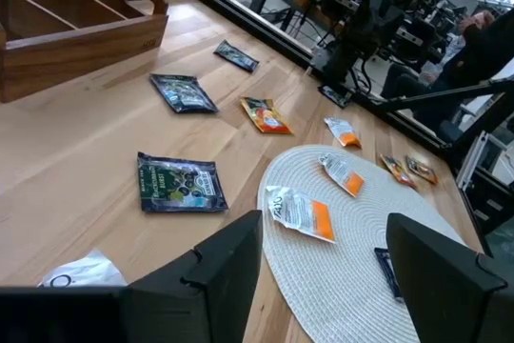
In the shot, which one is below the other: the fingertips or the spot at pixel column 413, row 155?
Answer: the fingertips
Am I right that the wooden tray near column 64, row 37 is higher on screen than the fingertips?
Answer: yes
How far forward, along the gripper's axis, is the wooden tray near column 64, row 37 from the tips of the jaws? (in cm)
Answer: 20.1
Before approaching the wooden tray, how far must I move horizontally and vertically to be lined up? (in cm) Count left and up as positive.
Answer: (22.6, 7.7)
